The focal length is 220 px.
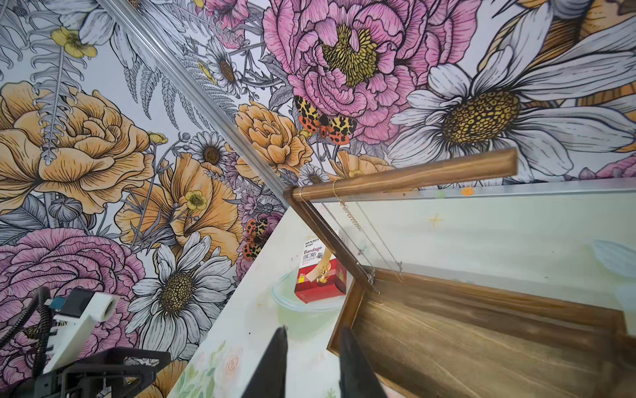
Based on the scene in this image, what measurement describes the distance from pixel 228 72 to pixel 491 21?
0.523 metres

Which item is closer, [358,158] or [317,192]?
[317,192]

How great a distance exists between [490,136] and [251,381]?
451 millimetres

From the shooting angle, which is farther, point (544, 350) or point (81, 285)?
point (81, 285)

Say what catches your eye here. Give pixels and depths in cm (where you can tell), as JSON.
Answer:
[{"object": "thin necklace", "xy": [344, 206]}, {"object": "top rod", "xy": [413, 177], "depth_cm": 17.9}]

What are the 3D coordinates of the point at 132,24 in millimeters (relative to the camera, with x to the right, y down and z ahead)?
(-451, -431, 559)

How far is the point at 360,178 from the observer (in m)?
0.219

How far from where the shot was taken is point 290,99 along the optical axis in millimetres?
516

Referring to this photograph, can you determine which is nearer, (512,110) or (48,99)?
(512,110)

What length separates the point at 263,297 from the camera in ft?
1.963

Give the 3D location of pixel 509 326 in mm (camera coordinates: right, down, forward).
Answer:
(244, 136, 274)

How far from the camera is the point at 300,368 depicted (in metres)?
0.410

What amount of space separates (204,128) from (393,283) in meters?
0.667

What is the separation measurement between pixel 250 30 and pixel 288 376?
0.621 meters

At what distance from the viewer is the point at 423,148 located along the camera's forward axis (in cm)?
43.6

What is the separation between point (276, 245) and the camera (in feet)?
2.366

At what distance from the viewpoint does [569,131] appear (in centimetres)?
30.5

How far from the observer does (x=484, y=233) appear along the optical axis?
362mm
